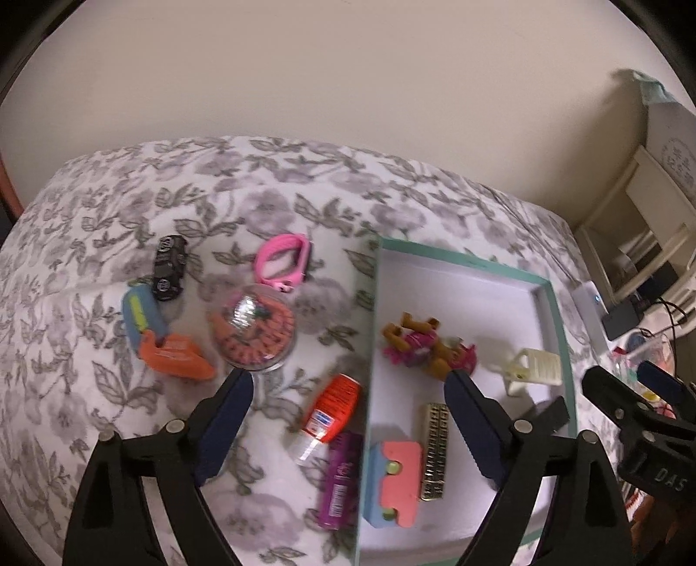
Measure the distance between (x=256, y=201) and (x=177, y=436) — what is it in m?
0.286

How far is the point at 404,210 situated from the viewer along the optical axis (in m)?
0.324

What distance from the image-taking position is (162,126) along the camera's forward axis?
0.355 m

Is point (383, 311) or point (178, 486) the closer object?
point (178, 486)

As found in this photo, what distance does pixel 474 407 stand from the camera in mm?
80

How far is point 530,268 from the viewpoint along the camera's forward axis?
12.51 inches

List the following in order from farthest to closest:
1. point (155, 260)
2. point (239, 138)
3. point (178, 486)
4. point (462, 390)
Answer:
point (239, 138)
point (155, 260)
point (462, 390)
point (178, 486)

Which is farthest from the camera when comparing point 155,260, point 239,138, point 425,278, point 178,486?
point 239,138

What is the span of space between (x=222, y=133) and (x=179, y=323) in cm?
37.7

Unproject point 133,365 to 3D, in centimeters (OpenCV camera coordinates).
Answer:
(-19.6, 6.1, 18.3)

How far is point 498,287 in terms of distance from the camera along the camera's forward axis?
285 millimetres

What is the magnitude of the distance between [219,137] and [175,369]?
1.324 feet

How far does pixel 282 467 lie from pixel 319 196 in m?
0.290

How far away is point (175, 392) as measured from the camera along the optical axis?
0.182 metres

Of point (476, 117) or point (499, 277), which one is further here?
point (476, 117)

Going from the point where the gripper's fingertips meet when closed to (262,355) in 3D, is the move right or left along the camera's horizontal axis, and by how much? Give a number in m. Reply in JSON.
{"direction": "left", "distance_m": 0.062}

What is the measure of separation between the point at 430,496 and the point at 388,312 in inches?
6.56

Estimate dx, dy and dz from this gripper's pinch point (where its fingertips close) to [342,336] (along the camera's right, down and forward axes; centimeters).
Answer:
(-0.4, -0.3, 10.1)

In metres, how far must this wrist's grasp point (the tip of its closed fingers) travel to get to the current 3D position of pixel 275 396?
0.098

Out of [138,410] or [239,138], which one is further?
[239,138]

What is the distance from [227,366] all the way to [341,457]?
117 mm

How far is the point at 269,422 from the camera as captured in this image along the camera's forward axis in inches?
7.34

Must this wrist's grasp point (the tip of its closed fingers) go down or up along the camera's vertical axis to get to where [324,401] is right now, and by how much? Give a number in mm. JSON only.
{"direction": "down", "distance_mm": 40}

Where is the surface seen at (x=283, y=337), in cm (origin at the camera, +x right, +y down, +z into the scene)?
(-4.8, 2.9, 19.8)

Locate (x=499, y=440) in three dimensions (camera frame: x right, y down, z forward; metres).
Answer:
(0.045, 0.042, 0.062)

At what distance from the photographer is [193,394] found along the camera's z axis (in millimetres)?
185

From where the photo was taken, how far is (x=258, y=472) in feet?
0.540
